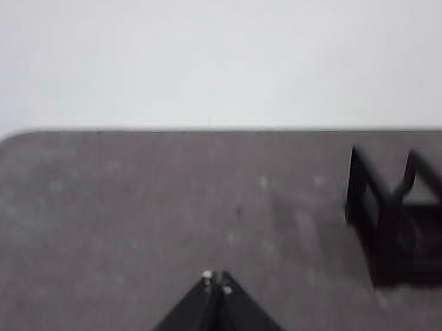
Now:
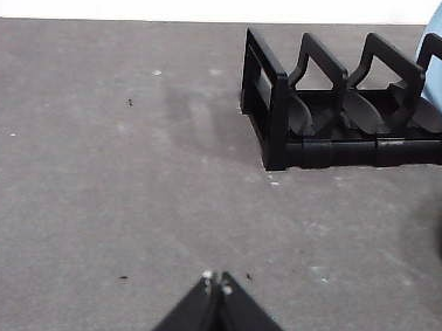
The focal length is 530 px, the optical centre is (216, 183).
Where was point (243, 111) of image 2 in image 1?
[349, 223]
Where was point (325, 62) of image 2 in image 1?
[433, 179]
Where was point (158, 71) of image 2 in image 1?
[264, 180]
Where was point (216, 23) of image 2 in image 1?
[320, 132]
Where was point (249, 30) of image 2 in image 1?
[354, 148]
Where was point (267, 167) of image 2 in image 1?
[374, 284]
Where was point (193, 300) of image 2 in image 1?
on the gripper
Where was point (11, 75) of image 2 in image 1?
[132, 185]
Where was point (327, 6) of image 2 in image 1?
[433, 113]
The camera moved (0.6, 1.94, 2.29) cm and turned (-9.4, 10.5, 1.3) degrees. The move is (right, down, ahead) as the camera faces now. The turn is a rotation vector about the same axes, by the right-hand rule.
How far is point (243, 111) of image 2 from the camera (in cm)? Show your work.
Match in image 1: (349, 223)
Lens distortion: small
Without the rotation = (349, 223) rotated by (9.4, -10.5, -1.3) degrees = (249, 134)
Disparity in y = 134 - 111 = 23 px
Pixels from centre = 134 - 183 = -49 px
Depth = (focal length * move down - pixels from centre * move ahead) / disparity = (530 * 1.94 - (-49) * 2.29) / 23 = (1028.2 - (-112.21)) / 23 = 1140.41 / 23 = 49.6 cm
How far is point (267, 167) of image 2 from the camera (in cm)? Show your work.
Match in image 1: (374, 284)
Lens distortion: small
Without the rotation = (374, 284) rotated by (9.4, -10.5, -1.3) degrees = (272, 191)
Disparity in y = 191 - 167 = 24 px
Pixels from centre = 191 - 183 = 8 px
Depth = (focal length * move down - pixels from centre * move ahead) / disparity = (530 * 1.94 - 8 * 2.29) / 24 = (1028.2 - 18.32) / 24 = 1009.88 / 24 = 42.1 cm
